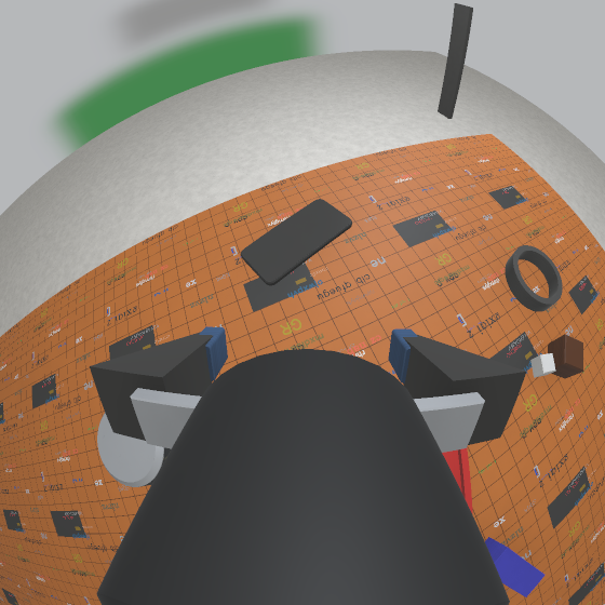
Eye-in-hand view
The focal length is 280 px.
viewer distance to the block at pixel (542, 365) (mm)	230
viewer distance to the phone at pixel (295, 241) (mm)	351
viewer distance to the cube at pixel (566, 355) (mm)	213
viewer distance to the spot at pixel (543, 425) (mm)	218
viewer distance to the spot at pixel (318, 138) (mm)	1823
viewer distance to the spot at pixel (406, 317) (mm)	300
